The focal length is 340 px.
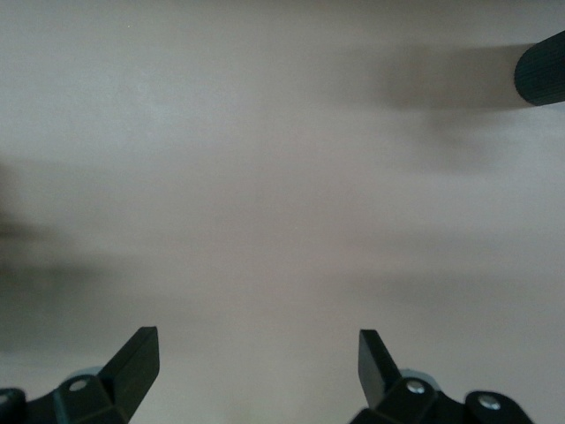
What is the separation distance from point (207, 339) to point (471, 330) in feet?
1.58

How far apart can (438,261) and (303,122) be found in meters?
0.33

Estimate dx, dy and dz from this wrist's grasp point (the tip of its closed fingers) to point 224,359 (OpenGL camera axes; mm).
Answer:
(-101, -214, -471)

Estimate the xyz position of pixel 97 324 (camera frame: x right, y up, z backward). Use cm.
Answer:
(-34.7, -20.6, -62.9)

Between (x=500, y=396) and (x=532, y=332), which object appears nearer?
(x=500, y=396)

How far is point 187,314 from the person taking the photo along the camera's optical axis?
0.62 m

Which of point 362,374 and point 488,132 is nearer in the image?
point 362,374

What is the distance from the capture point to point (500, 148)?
556mm

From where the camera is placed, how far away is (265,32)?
1.747ft

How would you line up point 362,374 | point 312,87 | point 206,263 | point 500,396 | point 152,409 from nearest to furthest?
point 500,396 < point 362,374 < point 312,87 < point 206,263 < point 152,409

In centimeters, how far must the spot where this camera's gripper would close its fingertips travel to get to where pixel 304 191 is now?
42.6

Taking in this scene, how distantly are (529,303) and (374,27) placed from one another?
0.54m

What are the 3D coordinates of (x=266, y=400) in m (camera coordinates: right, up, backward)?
(-0.035, -0.358, -0.648)

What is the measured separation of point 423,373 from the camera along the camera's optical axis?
0.63 metres

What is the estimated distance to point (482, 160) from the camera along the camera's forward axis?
0.56 m

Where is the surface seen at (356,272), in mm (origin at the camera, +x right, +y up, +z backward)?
(125, -104, -599)

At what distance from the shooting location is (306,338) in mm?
624

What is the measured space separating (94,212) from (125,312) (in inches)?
7.49

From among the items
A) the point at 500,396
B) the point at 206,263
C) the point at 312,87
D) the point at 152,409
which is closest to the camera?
the point at 500,396

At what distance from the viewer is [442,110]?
0.55 m

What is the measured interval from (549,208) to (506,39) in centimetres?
28.5

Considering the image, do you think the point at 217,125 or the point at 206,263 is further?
the point at 206,263

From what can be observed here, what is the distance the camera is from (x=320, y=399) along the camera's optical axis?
0.65 m

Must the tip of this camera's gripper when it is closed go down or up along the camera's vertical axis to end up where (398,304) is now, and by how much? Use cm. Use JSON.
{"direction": "down", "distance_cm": 10.2}

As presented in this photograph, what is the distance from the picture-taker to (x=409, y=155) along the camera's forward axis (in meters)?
0.56

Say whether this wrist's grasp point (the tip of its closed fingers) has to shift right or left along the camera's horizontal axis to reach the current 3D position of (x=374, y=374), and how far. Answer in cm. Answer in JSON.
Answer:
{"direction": "right", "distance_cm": 4.3}

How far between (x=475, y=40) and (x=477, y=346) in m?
0.53
